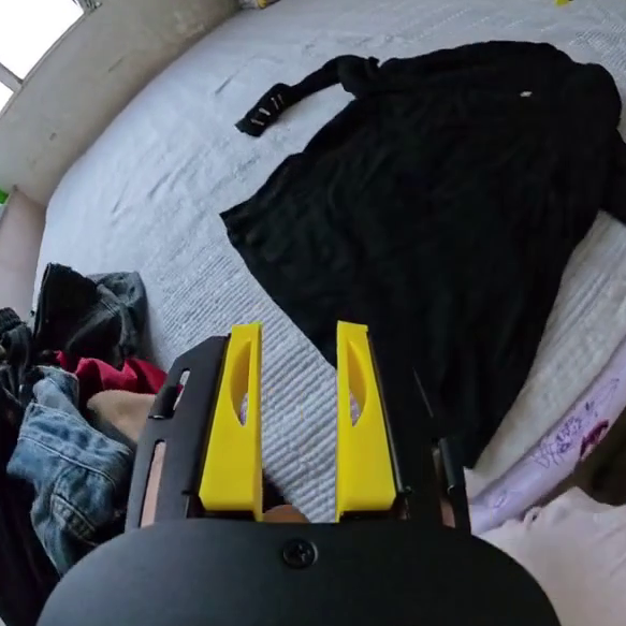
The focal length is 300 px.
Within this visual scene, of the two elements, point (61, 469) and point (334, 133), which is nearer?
point (61, 469)

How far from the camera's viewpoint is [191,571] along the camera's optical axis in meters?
0.040

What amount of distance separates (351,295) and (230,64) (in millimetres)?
1013

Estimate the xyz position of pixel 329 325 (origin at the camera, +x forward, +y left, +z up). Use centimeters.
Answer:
(31.2, -1.7, -1.3)

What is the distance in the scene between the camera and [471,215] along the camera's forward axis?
11.25 inches

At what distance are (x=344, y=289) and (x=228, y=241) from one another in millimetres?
224

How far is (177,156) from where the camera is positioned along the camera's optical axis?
660 mm

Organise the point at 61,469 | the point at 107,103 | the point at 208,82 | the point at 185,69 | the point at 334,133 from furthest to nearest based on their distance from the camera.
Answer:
1. the point at 107,103
2. the point at 185,69
3. the point at 208,82
4. the point at 334,133
5. the point at 61,469

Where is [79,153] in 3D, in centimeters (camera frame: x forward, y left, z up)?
(136.3, 141.9, 98.2)

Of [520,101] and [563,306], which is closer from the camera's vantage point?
[563,306]

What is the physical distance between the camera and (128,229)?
0.630 metres

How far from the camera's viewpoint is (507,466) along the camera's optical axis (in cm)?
21.3

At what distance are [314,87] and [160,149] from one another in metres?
0.503

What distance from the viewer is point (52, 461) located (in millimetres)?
172

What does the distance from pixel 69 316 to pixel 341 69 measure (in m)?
0.660

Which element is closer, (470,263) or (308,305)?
(470,263)

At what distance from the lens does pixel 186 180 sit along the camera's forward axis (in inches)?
22.95

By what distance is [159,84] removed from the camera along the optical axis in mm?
1146

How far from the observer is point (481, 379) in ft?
0.782

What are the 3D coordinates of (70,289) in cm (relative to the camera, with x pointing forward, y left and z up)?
(42.9, 42.6, 4.2)

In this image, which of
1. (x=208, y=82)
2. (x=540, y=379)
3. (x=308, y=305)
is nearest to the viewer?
(x=540, y=379)

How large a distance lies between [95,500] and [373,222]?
1.237 ft

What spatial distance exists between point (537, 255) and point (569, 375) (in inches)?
4.70
